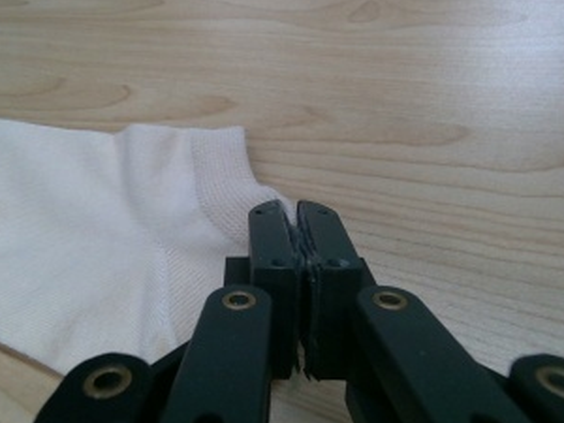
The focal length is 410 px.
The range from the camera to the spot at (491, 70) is 14.4 cm.
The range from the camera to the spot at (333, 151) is 13.9 cm.
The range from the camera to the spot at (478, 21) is 15.7 cm.
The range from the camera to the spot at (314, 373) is 8.1 cm.
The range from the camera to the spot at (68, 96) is 18.1 cm.
